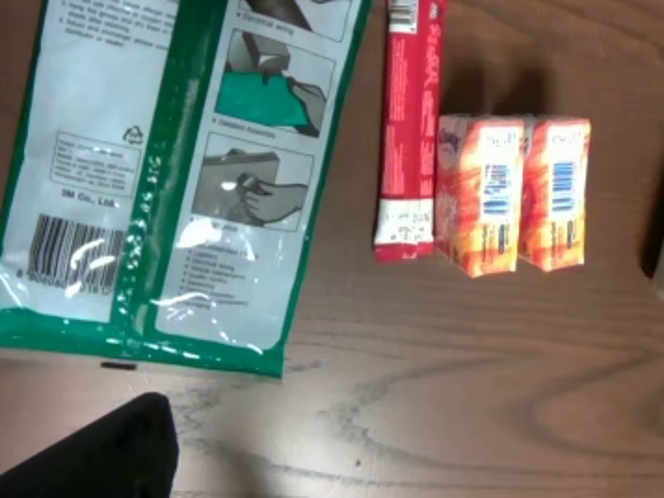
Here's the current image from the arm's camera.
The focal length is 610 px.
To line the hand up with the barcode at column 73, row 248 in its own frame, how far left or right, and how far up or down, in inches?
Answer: Left by 6.1 inches; down by 2.3 inches
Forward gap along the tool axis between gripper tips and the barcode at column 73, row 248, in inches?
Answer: 6.4 inches
